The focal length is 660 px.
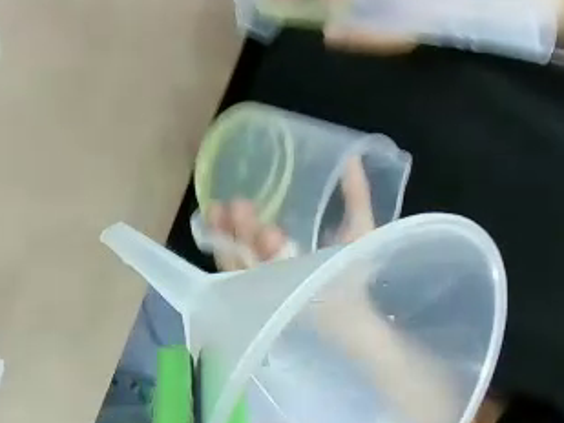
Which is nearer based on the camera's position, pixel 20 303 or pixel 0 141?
pixel 0 141

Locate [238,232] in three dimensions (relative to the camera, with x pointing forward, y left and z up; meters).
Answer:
(0.421, 0.028, -0.013)

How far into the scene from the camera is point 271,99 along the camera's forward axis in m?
0.66

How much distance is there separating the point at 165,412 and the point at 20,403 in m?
0.52

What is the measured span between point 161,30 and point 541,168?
350 mm

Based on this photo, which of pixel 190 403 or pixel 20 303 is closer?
pixel 190 403

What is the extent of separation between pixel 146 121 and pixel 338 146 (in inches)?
10.07

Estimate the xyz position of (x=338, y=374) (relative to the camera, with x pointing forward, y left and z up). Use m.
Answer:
(0.186, -0.017, -0.046)

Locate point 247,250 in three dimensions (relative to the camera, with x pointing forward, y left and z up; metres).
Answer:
(0.417, 0.021, -0.025)

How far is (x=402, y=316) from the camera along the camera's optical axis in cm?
18.4

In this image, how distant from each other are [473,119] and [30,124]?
373 mm

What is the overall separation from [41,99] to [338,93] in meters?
0.28

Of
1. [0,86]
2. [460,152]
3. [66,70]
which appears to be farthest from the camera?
[460,152]

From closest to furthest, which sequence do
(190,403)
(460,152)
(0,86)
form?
(190,403) < (0,86) < (460,152)

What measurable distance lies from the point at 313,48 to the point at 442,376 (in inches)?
20.23

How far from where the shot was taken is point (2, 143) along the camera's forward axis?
48.9cm

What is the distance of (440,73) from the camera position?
58.5 cm

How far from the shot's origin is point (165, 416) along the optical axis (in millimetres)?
125

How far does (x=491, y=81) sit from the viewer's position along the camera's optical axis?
0.56 metres

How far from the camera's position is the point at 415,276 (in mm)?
176

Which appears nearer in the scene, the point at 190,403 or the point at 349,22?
the point at 190,403

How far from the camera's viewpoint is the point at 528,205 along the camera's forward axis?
1.737 ft

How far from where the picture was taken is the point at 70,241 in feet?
1.85
